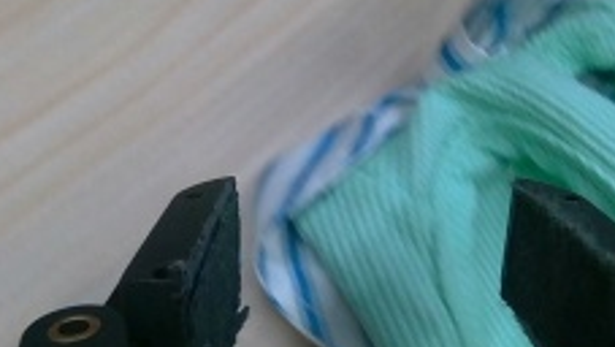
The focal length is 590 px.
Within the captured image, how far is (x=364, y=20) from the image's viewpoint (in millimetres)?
204

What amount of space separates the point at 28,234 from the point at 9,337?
27 millimetres

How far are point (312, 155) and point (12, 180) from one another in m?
0.08

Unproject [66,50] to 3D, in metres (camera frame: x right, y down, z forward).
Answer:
(-0.076, -0.039, 0.188)

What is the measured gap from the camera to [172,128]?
0.18 m

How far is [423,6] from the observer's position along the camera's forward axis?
0.687 ft

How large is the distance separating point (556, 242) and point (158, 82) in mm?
135

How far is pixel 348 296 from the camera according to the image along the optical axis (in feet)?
0.47

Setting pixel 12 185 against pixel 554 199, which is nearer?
pixel 554 199

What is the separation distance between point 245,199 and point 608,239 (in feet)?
0.35

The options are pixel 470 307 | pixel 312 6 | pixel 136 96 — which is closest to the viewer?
pixel 470 307

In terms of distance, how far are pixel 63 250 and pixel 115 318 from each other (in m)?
0.10

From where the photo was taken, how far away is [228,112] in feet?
0.59

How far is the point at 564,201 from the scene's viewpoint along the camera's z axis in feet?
0.29

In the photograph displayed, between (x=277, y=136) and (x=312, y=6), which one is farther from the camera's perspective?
(x=312, y=6)

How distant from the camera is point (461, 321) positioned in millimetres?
134

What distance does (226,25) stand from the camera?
19.8 cm

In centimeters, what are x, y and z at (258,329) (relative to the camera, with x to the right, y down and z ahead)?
(-1.2, 4.0, 14.9)

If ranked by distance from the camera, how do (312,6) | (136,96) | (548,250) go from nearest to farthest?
(548,250), (136,96), (312,6)

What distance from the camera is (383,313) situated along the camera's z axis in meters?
0.14

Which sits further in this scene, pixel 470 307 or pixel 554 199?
pixel 470 307

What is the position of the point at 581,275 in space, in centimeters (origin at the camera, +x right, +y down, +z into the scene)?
(3.7, 1.4, 7.7)

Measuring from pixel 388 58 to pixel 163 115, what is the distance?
7.5cm
